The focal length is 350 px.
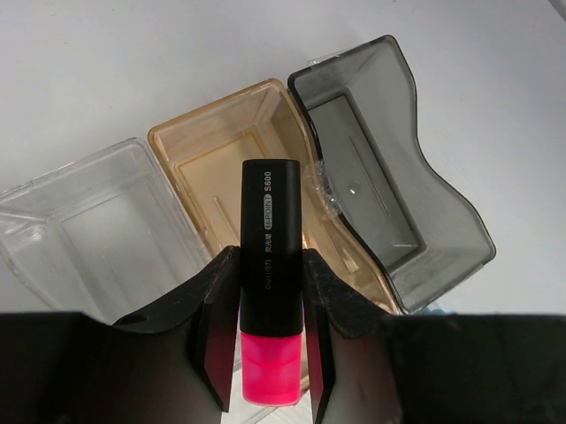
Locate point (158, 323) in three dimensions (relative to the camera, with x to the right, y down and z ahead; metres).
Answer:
(-0.026, 0.022, 0.069)

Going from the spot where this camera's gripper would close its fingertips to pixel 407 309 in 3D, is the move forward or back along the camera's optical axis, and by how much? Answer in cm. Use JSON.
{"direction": "forward", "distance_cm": 5.6}

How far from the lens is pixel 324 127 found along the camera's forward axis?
268 mm

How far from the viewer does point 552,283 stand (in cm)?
31.6

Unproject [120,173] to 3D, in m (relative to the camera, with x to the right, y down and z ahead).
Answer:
(-0.108, -0.029, 0.227)

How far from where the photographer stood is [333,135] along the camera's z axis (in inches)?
10.60

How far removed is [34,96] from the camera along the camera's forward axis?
0.218 metres

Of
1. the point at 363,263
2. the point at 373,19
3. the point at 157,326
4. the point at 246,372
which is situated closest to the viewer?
the point at 157,326

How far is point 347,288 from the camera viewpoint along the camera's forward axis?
3.82 inches

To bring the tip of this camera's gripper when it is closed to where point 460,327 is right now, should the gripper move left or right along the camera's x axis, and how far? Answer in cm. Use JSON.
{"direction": "right", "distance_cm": 2.3}

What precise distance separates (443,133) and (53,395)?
1.056 ft

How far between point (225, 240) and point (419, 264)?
14.8 cm

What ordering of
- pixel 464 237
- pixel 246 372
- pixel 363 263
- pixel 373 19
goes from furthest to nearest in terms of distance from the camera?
pixel 373 19, pixel 464 237, pixel 363 263, pixel 246 372

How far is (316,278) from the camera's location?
104 millimetres

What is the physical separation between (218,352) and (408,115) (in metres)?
0.206

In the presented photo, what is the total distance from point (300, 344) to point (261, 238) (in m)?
0.048

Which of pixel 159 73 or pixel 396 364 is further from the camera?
pixel 159 73

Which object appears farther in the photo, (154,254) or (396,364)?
(154,254)

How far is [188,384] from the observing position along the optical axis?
64 millimetres

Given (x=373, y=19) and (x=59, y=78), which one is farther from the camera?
(x=373, y=19)

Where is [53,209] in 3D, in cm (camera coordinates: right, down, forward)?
(-14.6, -0.5, 21.5)

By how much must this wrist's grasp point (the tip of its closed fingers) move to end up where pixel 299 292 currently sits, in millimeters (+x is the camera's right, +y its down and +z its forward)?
(11, 14, -10)

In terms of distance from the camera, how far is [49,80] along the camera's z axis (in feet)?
0.725

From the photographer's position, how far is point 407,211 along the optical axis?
0.278 metres

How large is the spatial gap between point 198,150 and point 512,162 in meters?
0.280

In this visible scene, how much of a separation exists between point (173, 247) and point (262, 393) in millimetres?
124

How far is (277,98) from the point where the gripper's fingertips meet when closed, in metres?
0.102
